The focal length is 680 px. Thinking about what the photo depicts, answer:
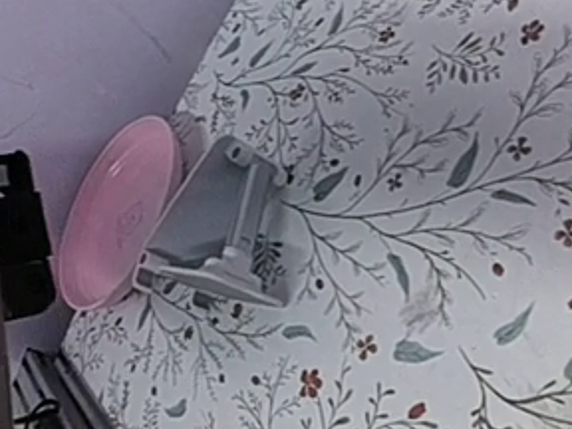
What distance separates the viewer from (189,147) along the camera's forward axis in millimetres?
627

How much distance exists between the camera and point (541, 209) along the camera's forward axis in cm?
32.6

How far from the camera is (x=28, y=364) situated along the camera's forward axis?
720 mm

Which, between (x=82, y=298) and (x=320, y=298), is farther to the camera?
(x=82, y=298)

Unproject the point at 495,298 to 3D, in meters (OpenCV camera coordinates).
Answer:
(0.104, 0.044, 0.327)

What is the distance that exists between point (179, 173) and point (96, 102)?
0.641 ft

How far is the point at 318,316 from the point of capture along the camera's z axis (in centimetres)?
41.7

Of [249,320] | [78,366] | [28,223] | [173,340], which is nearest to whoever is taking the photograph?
[28,223]

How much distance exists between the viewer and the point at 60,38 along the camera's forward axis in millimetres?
677

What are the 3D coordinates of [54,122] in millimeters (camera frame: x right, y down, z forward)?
(-250, -93, 697)

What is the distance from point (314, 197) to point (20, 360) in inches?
18.38

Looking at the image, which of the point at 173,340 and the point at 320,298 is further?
the point at 173,340

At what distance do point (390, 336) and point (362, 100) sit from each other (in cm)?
17.8

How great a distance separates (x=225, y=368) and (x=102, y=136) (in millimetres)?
365

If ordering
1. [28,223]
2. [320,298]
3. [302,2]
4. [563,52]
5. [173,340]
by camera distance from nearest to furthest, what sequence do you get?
[28,223]
[563,52]
[320,298]
[173,340]
[302,2]

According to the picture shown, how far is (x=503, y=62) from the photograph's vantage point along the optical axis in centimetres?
38.3

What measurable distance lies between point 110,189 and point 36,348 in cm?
21.4

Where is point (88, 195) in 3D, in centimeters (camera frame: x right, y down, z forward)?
(-21.2, -1.7, 70.8)

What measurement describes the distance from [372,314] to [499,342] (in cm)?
8.8

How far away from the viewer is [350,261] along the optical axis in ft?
1.358

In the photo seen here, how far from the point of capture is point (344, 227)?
429mm

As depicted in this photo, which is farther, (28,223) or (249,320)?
(249,320)

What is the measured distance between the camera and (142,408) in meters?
0.521
